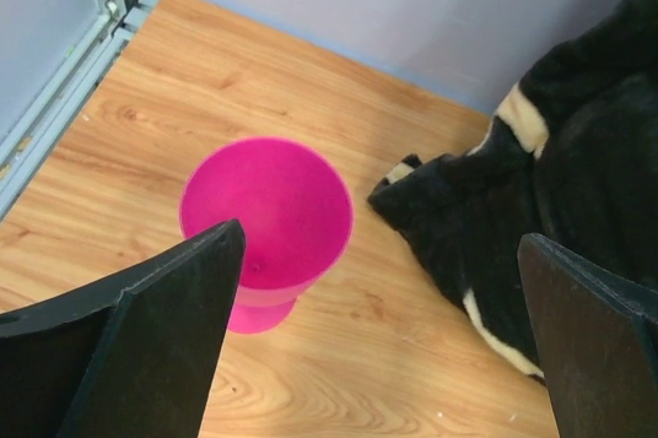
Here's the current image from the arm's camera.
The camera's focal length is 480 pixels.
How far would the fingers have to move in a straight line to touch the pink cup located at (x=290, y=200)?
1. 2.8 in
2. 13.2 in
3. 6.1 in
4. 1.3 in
3
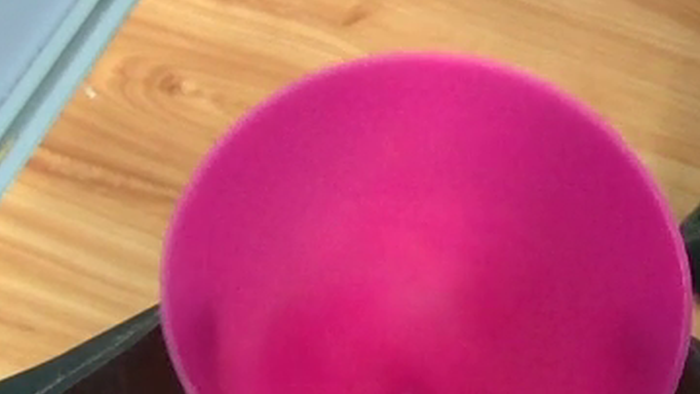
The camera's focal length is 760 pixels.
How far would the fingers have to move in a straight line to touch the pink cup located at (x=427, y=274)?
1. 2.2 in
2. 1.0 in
2
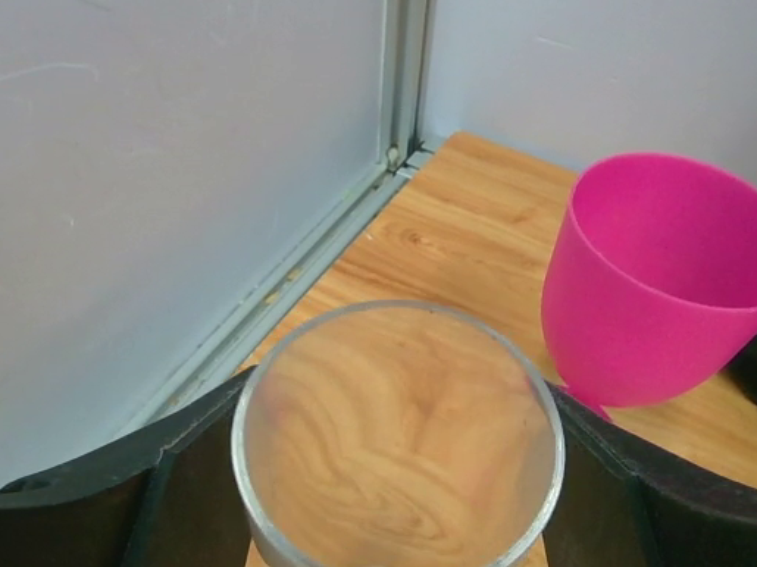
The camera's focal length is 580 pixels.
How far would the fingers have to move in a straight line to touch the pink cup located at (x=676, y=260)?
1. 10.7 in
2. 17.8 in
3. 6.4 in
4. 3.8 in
3
